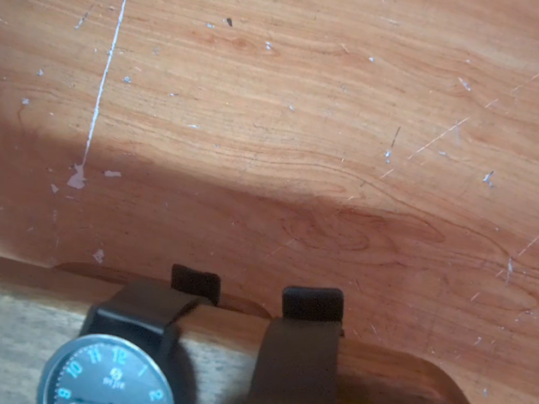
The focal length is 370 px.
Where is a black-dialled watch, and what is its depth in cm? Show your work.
Location: (116, 385)
Edges: (52, 356), (193, 387)
Span in the image = sqrt((193 - 52)^2 + (387 - 356)^2) = 144 px
Physical span: about 3.9 cm
Depth = focal length * physical span / span in the image = 370 * 3.9 / 144 = 10.0 cm
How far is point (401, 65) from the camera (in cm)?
23.0
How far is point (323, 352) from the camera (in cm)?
10.4
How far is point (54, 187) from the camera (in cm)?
23.8
